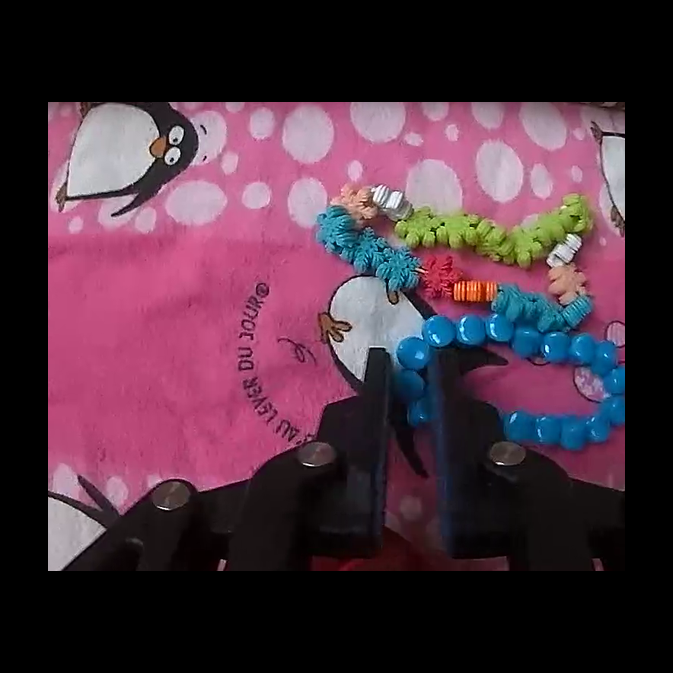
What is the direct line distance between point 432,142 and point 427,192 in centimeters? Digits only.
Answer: 1.9
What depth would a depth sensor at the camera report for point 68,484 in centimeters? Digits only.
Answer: 12.1
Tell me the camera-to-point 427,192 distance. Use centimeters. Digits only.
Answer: 13.8
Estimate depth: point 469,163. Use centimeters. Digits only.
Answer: 14.0
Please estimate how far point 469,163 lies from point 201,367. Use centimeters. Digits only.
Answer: 10.4
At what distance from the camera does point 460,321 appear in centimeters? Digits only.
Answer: 13.0
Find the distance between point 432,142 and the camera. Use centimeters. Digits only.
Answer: 14.1
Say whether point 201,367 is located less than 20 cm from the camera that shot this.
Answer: yes
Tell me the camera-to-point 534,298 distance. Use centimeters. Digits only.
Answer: 13.0
